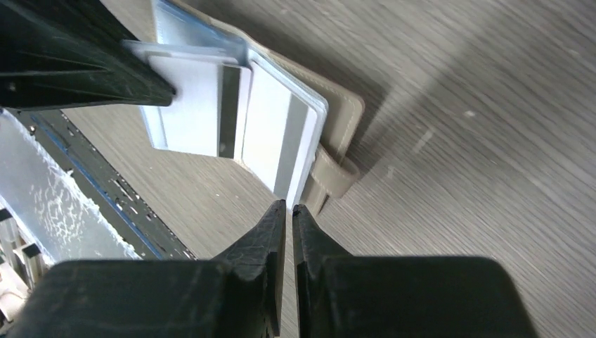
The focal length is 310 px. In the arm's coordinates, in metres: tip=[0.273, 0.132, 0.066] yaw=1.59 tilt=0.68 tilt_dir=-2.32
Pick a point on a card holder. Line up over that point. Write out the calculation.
Card holder: at (187, 27)
Where the gripper would land: (319, 182)
Gap right in the image ≈ -0.085 m
Gap up in the image ≈ 0.082 m
Image right, in the arm's axes = (cos(yaw), sin(yaw)) = (cos(1.59), sin(1.59)) = (-0.019, 1.000)
Image up, in the arm's axes = (-sin(yaw), cos(yaw)) = (-1.000, -0.019)
Move = gap right × image right + gap up × image up = -0.085 × (-0.019, 1.000) + 0.082 × (-1.000, -0.019) = (-0.080, -0.087) m
Target = tip + move = (0.273, 0.132) + (-0.080, -0.087) = (0.193, 0.045) m
Distance to move = √((-0.080)² + (-0.087)²) = 0.118 m
Lined up before moving (within 0.02 m)? 0.118 ≥ 0.02, so no
